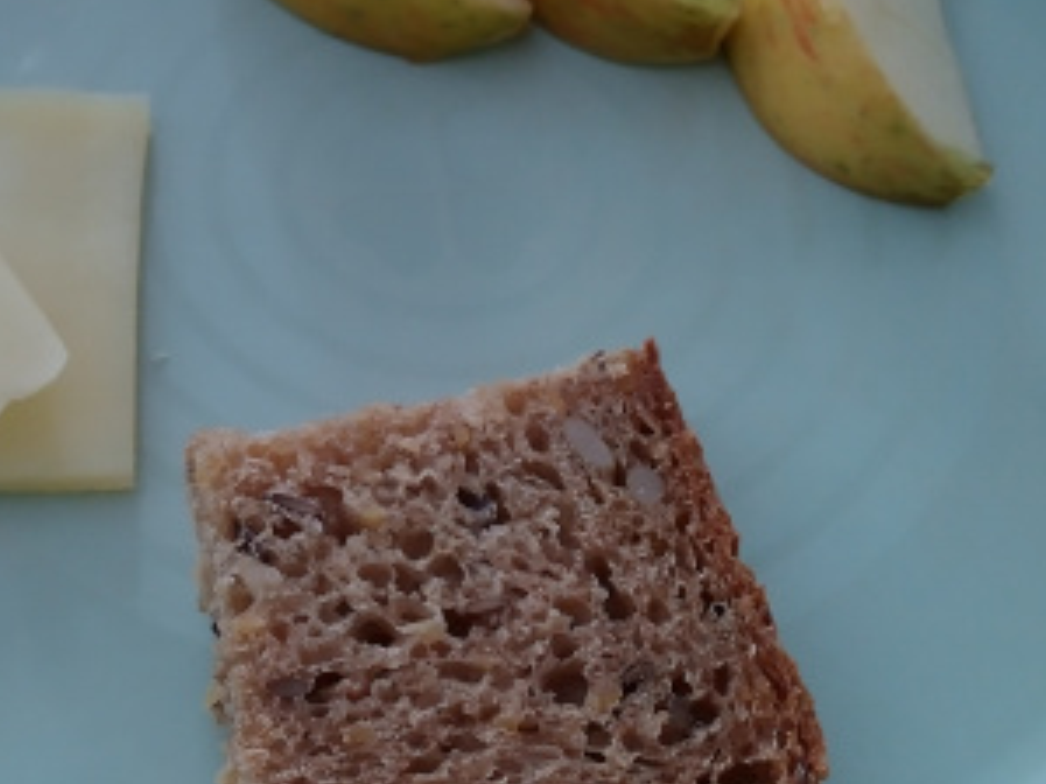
Q1. Estimate how far from the lens the bread slice at (495,670) is.
A1. 36.3cm.

